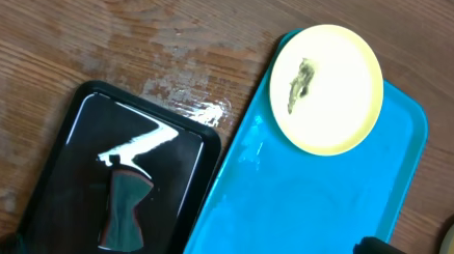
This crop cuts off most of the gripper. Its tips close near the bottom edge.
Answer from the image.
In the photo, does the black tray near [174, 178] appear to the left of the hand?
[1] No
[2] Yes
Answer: [2]
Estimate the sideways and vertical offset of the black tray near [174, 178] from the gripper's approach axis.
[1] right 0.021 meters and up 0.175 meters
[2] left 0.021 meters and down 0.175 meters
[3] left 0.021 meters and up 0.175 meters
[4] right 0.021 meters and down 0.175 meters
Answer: [2]
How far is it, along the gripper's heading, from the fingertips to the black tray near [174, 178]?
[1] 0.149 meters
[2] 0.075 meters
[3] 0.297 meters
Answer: [3]
